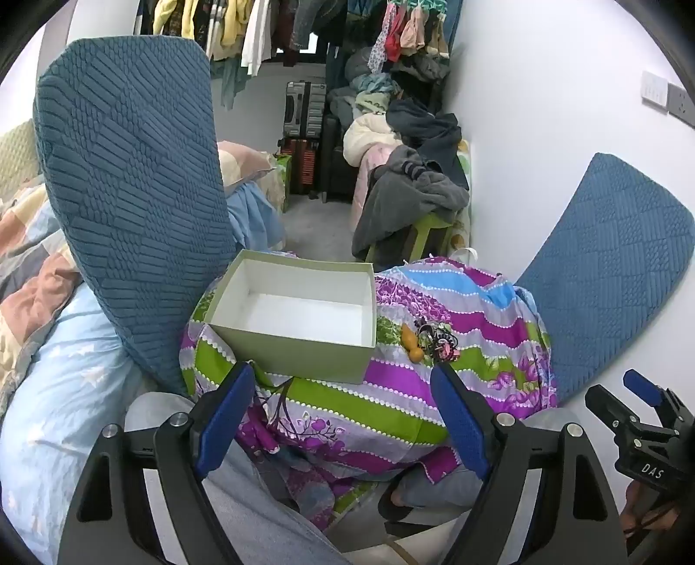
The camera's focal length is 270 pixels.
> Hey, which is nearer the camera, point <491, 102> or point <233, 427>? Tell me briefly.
The closer one is point <233, 427>.
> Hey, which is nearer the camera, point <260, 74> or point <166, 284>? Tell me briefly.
The closer one is point <166, 284>.
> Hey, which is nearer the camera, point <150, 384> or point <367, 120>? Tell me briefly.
The closer one is point <150, 384>.
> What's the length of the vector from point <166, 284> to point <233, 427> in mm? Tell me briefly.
Estimated: 347 millimeters.
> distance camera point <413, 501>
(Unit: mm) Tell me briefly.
The camera is 488 millimeters from point <413, 501>.
